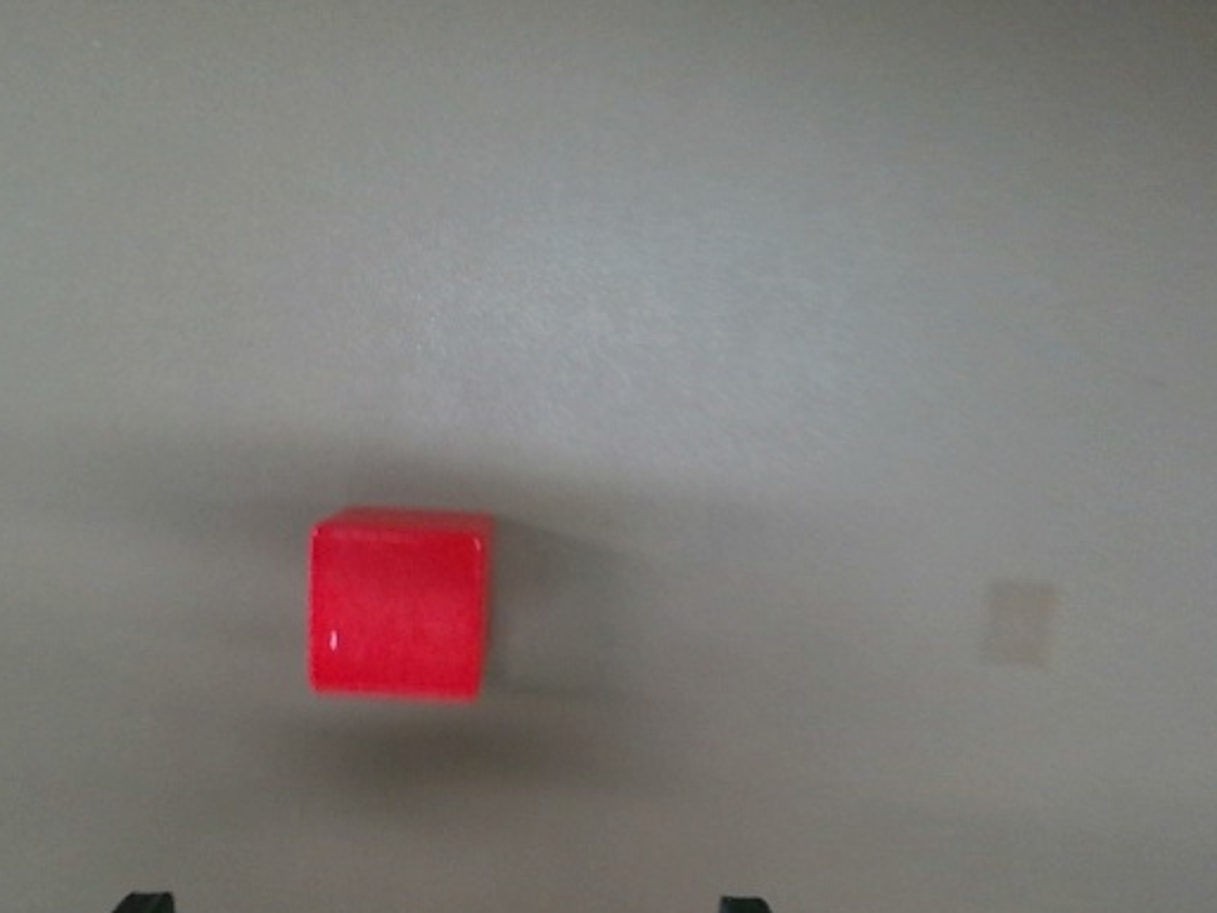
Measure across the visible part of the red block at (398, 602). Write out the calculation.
Physical size ≈ 5.1 cm
Edge pixels: (310, 597), (488, 608)
Size in the image = √((488 - 310)² + (608 - 597)²) = 178 px
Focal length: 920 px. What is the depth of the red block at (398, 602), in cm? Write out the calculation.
Depth = focal length · physical size / size in the image = 920 · 5.1 / 178 = 26.4 cm
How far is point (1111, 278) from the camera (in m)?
0.289
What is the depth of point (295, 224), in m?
0.293
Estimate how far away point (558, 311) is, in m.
0.296
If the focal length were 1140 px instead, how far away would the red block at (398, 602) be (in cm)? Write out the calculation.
Depth = focal length · physical size / size in the image = 1140 · 5.1 / 178 = 32.7 cm
